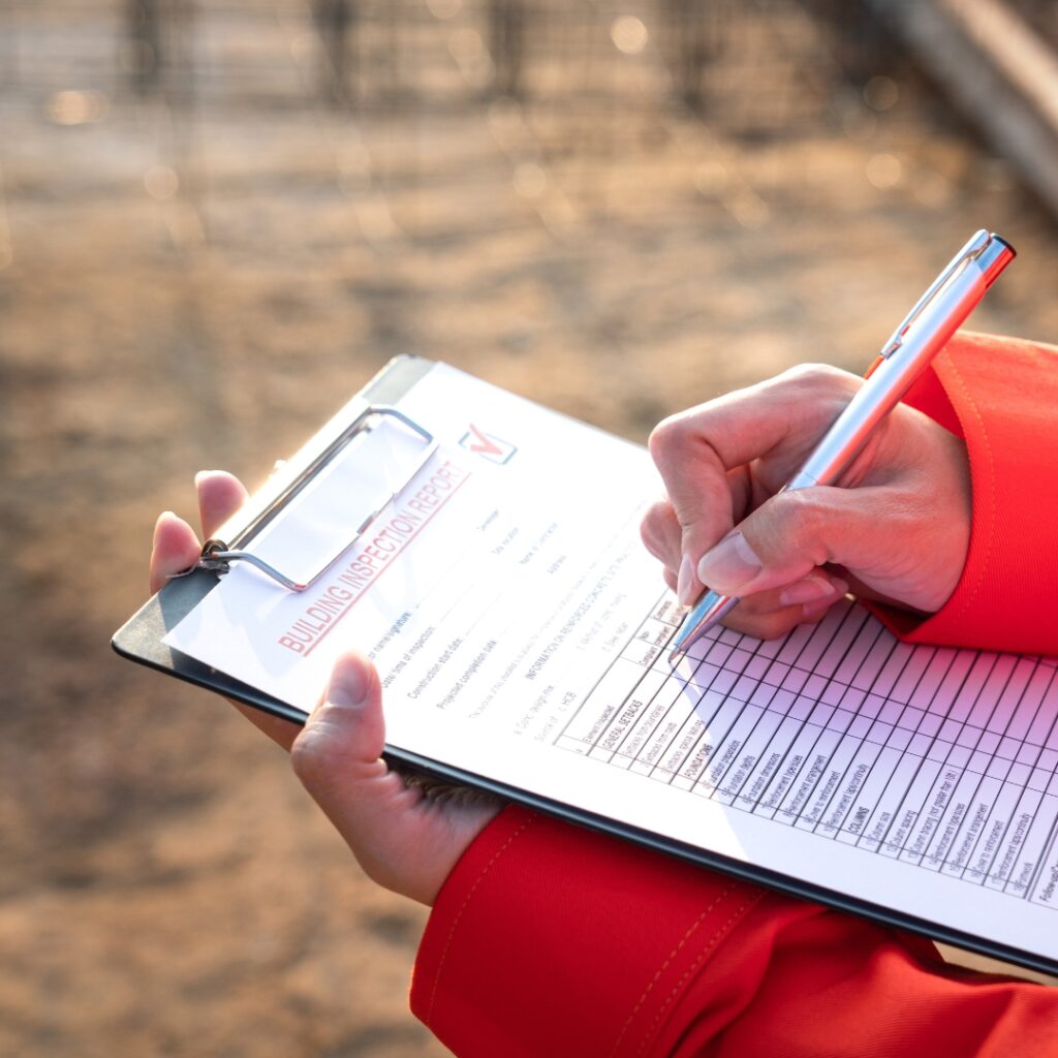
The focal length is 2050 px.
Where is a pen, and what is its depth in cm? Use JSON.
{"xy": [881, 389], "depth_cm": 49.0}
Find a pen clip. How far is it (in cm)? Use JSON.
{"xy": [935, 287], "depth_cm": 49.0}
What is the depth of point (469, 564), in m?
0.511
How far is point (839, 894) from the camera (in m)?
0.440
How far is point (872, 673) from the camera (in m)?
0.497
